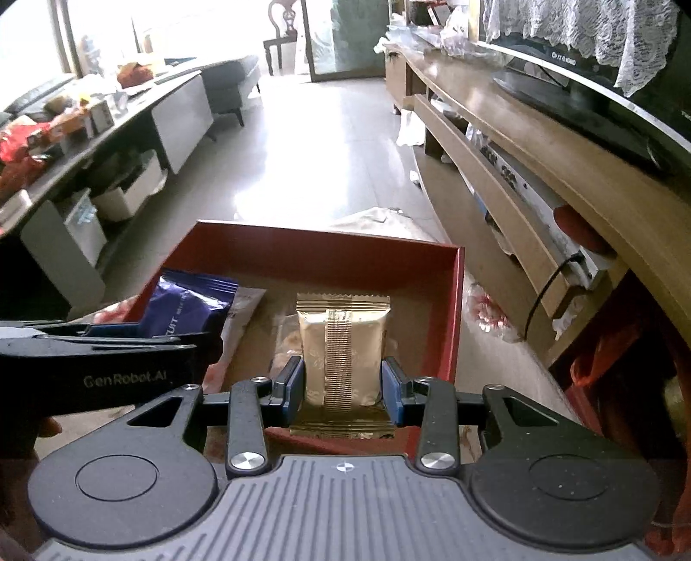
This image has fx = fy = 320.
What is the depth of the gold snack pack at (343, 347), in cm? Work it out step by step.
Actual size ≈ 6.1 cm
Opposite edges: (341, 435), (345, 295)
Size in pixels = √((345 − 341)² + (435 − 295)²) = 140 px
Distance = focal length × actual size ÷ size in pixels = 320 × 6.1 ÷ 140 = 13.9 cm
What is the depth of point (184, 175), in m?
1.167
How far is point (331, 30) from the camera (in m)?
1.856
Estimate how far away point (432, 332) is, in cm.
27.5
